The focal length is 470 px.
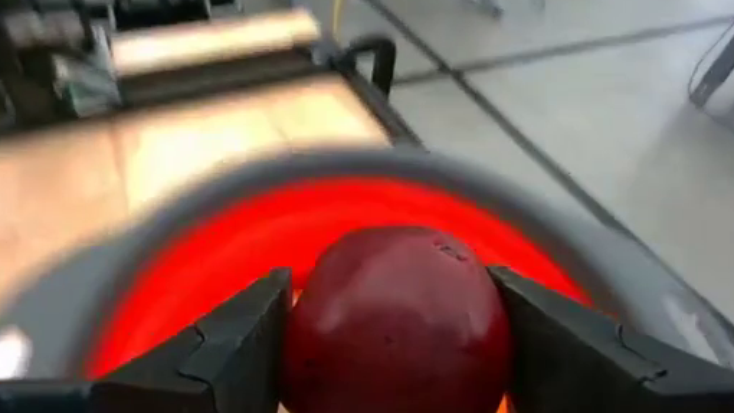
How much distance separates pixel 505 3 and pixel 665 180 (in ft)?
5.160

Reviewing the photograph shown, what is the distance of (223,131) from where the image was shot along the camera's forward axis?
536 millimetres

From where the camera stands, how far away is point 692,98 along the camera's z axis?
231.3 cm

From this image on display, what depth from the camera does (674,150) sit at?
2025 mm

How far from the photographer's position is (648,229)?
168.0cm

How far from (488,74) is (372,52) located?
179.2cm

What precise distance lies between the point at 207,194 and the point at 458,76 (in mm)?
2227

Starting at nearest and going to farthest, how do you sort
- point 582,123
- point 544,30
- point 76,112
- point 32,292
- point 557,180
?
point 32,292
point 76,112
point 557,180
point 582,123
point 544,30

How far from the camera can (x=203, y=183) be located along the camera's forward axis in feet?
0.617

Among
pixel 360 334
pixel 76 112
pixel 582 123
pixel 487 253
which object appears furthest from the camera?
pixel 582 123

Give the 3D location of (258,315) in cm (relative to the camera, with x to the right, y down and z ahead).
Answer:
(-1.8, 1.8, 7.7)

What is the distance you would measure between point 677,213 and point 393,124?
1615 millimetres

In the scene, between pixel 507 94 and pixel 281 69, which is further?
pixel 507 94

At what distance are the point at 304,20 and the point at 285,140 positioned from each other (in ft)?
0.933

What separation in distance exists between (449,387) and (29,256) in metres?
0.447

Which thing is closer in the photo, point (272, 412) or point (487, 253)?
point (272, 412)

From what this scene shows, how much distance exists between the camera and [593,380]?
0.223 feet

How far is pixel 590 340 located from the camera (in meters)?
0.070

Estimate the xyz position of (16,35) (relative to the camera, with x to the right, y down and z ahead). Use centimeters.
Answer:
(-24.7, -12.1, 31.2)

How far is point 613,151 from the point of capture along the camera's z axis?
197.6 cm

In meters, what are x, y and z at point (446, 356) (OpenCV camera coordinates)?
(0.013, 0.025, 0.079)

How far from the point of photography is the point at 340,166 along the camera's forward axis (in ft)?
0.676

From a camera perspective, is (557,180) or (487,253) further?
(557,180)
